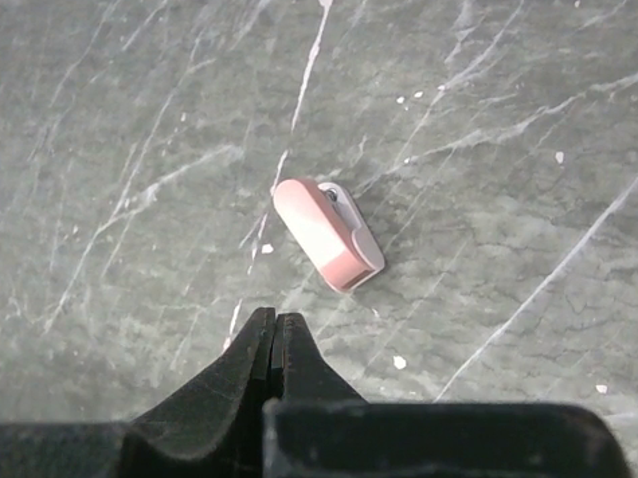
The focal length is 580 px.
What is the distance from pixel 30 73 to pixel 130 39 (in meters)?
0.15

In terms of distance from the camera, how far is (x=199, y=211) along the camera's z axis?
0.41 metres

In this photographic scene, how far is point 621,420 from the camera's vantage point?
0.836 feet

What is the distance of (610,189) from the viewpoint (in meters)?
0.27

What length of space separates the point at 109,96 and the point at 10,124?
15.2cm

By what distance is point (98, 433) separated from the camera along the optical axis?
1.30 inches

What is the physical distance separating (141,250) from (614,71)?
0.33m

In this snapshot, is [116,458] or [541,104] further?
[541,104]

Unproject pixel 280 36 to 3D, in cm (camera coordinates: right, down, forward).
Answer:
(-2.6, -13.3, 38.4)

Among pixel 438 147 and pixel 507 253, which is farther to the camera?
pixel 438 147

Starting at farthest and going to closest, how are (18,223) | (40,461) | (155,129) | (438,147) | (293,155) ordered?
(18,223), (155,129), (293,155), (438,147), (40,461)

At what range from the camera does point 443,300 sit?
304 mm

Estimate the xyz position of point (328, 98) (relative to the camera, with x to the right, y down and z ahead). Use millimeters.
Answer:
(5, -85, 358)

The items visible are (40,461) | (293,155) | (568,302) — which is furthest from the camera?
(293,155)

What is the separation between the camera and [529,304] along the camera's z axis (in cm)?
28.1

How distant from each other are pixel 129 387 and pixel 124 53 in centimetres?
26.7

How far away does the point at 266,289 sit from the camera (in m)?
0.37

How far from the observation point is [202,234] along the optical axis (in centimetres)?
40.2

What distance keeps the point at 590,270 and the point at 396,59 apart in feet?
0.51

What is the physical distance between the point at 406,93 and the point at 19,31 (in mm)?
439

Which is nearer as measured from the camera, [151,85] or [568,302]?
[568,302]

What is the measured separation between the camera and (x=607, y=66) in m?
0.28

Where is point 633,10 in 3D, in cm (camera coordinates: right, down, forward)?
(14.4, -10.5, 27.2)
